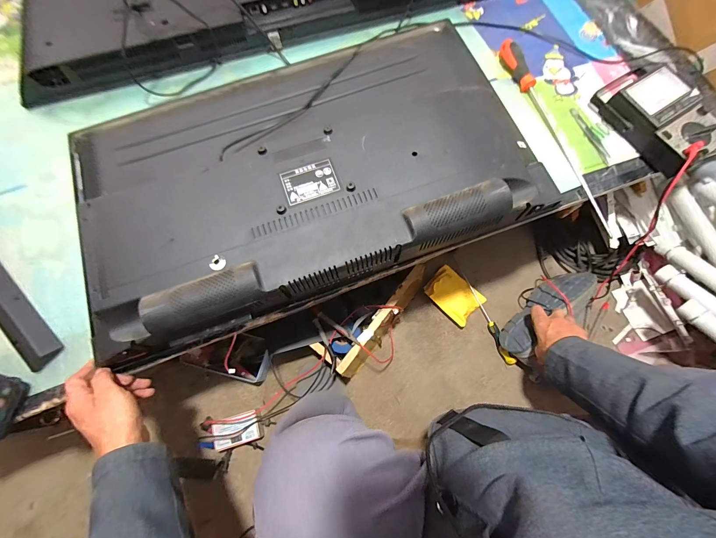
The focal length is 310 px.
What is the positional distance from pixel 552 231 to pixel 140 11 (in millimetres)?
967

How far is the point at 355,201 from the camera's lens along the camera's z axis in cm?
42.8

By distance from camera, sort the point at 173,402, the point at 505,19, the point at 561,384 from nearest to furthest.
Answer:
the point at 561,384, the point at 505,19, the point at 173,402

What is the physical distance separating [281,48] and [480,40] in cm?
38.1

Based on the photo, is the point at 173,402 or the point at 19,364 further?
the point at 173,402

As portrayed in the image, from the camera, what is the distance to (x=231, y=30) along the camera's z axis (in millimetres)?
563

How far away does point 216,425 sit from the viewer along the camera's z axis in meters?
0.649

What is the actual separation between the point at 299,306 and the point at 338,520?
0.951 feet

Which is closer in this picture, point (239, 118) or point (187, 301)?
point (187, 301)

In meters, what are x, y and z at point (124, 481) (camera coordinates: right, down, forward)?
(-0.253, 0.230, 0.339)

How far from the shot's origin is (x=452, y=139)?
452 millimetres

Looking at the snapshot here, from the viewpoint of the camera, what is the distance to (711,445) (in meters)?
0.263

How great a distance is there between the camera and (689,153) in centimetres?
46.5

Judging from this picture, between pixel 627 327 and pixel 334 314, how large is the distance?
0.677 metres

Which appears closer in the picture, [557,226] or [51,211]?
[51,211]

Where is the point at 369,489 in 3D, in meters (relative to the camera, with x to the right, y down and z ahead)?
(0.009, 0.171, 0.243)

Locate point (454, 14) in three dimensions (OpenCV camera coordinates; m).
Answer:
(0.192, -0.507, 0.623)

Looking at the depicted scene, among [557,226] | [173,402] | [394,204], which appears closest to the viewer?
[394,204]

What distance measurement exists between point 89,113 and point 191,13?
270 millimetres

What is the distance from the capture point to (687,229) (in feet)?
2.137

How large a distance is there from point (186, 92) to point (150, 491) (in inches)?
24.30

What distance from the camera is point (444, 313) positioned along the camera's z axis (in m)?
0.729

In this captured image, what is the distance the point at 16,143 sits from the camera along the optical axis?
56.6 cm
